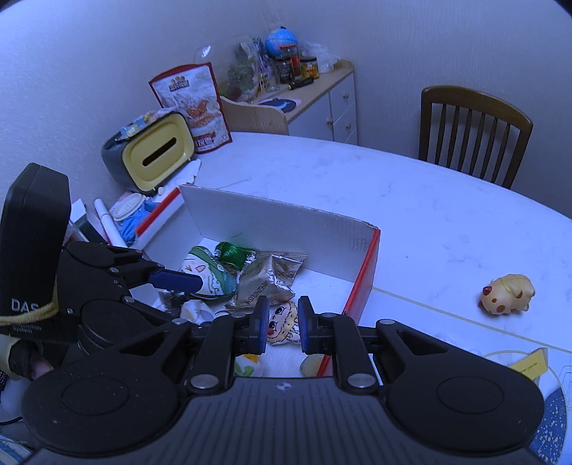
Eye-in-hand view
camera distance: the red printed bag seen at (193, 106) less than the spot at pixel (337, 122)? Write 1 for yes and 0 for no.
1
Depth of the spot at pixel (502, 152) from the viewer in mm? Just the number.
711
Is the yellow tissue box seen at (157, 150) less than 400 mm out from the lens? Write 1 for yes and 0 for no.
0
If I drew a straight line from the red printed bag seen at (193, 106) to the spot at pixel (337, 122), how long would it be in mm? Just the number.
552
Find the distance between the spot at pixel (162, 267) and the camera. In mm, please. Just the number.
216
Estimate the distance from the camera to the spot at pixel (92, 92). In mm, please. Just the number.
453
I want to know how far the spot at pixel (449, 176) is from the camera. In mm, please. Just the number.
422
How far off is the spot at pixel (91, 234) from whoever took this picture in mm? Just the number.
424
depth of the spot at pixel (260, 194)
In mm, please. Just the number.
477
